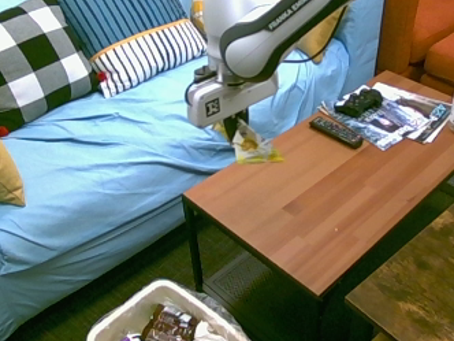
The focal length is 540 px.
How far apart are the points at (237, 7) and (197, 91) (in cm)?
16.7
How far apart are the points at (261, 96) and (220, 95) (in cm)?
10.4
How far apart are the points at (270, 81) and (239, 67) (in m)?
0.23
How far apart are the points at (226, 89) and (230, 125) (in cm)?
8.8
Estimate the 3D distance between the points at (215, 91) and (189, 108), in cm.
5.8
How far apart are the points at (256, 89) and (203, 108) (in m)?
0.13
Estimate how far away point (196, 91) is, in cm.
97.4
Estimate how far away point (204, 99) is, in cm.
97.7
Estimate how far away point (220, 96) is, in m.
1.01
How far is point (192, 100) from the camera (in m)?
0.98
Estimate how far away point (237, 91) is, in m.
1.03
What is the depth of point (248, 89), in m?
1.05
